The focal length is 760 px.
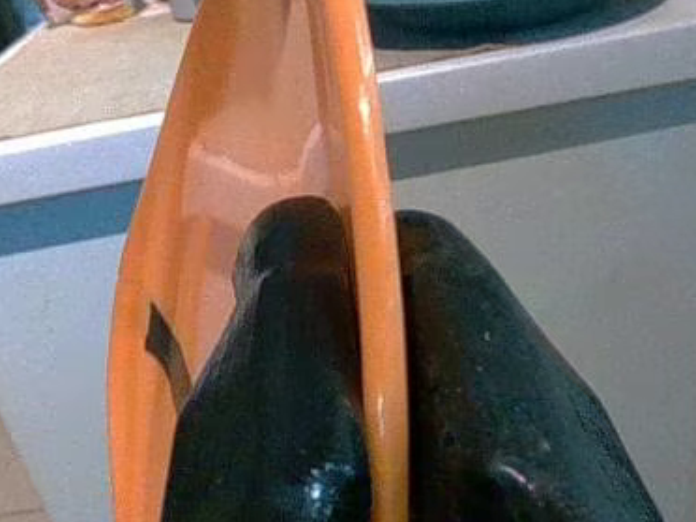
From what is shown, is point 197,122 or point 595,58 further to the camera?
point 595,58

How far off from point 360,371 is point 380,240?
0.01 meters

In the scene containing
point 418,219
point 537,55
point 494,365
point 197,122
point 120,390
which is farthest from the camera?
point 537,55

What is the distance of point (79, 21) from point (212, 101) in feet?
2.08

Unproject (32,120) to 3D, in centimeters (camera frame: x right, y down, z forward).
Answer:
(-21.2, -9.4, 48.9)

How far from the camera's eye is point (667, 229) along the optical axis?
535mm

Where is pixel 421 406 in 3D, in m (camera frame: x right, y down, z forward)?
(0.006, 0.012, 0.065)

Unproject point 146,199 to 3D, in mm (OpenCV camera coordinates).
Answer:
(-65, -20, 241)

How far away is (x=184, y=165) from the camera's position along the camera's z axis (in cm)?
22.3

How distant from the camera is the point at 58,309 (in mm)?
530

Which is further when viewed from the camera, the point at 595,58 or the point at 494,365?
the point at 595,58

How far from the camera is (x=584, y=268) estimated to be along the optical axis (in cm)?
54.8

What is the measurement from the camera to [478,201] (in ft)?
1.68

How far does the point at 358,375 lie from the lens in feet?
0.21

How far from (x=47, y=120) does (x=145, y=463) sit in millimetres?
316

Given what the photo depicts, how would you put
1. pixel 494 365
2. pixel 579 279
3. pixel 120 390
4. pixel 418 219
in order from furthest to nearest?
pixel 579 279, pixel 120 390, pixel 418 219, pixel 494 365

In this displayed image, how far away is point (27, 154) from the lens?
44.6 cm

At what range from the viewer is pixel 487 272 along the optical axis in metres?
0.08

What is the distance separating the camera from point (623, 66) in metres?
0.46

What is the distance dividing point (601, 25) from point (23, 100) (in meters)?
0.40

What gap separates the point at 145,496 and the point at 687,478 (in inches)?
22.10

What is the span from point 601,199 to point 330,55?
472 mm

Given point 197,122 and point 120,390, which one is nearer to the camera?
point 197,122
